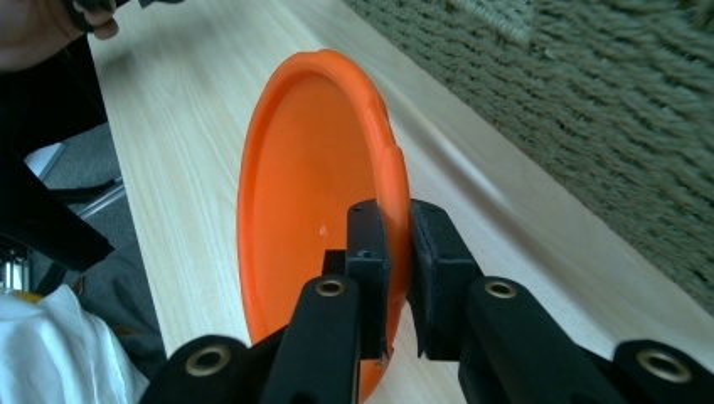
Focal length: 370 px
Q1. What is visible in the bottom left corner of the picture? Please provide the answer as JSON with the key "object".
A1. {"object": "white cloth-like material"}

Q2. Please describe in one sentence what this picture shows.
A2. A black two-fingered gripper grasps the rim of an orange, round, dish-like object above a light wood-grained surface, with a coarse woven material at the upper right and part of a person's hand at the upper left.

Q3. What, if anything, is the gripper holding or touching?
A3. An orange, round, dish-like object

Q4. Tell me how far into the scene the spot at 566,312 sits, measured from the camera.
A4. 0.177 metres

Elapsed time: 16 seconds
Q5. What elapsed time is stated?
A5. 16 seconds

